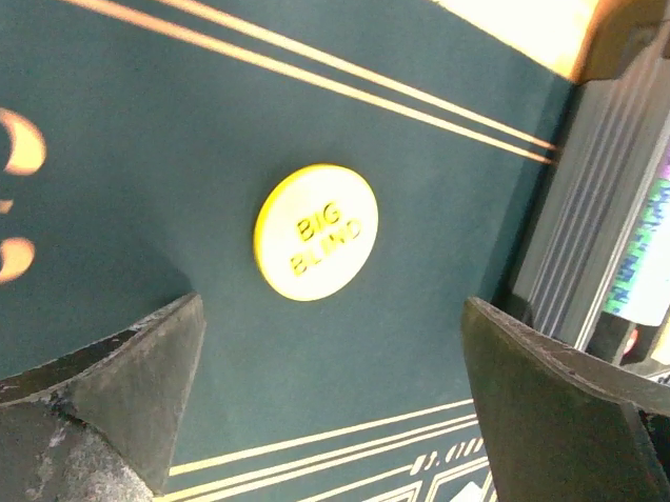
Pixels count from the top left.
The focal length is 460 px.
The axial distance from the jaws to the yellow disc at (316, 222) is 3 centimeters.
